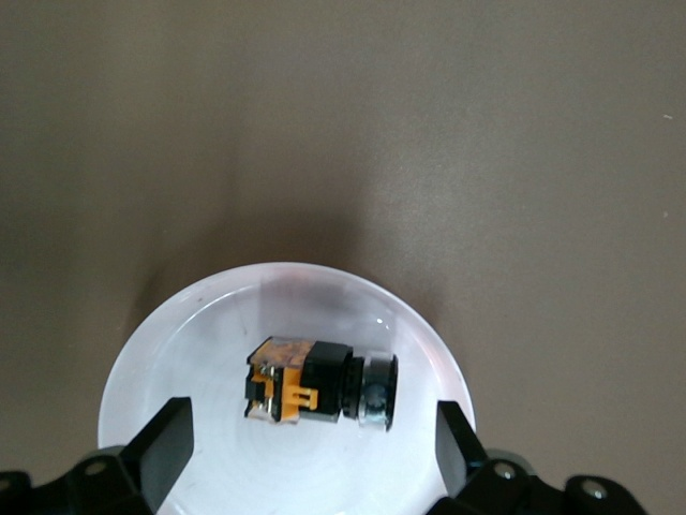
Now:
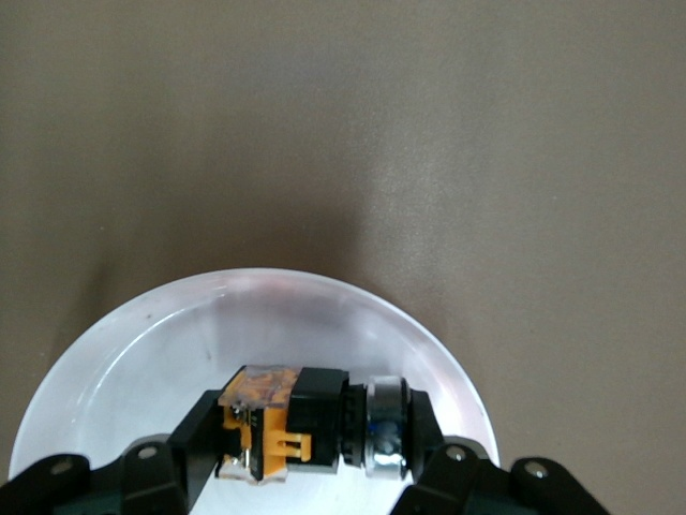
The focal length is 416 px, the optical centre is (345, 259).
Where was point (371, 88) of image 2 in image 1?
[373, 120]
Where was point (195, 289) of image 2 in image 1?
[235, 278]
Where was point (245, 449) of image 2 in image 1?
[268, 397]
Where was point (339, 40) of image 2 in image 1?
[347, 82]
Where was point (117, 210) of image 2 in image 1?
[175, 217]
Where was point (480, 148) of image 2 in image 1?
[462, 167]
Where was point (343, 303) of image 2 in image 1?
[350, 290]
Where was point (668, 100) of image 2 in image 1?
[621, 125]
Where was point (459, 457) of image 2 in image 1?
on the gripper
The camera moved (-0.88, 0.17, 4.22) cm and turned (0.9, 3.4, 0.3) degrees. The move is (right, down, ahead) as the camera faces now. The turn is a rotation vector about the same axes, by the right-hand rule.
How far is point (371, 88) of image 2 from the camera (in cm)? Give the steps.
In image 1: (373, 120)
Lens distortion: small
Corrected for the turn = (373, 120) rotated by (-0.9, -3.4, -0.3) degrees = (347, 127)
Disparity in y = 127 − 88 = 39 px
Pixels from centre = 127 − 259 = -132 px
Depth = (focal length × move down − pixels from centre × move ahead) / disparity = (416 × 0.17 − (-132) × 4.22) / 39 = (70.72 − (-557.04)) / 39 = 627.76 / 39 = 16.1 cm
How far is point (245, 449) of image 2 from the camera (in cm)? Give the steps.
In image 1: (268, 397)
Lens distortion: small
Corrected for the turn = (268, 397) rotated by (-0.9, -3.4, -0.3) degrees = (242, 407)
Disparity in y = 407 − 449 = -42 px
Pixels from centre = 407 − 259 = 148 px
Depth = (focal length × move down − pixels from centre × move ahead) / disparity = (416 × 0.17 − 148 × 4.22) / (-42) = (70.72 − 624.56) / (-42) = -553.84 / (-42) = 13.2 cm
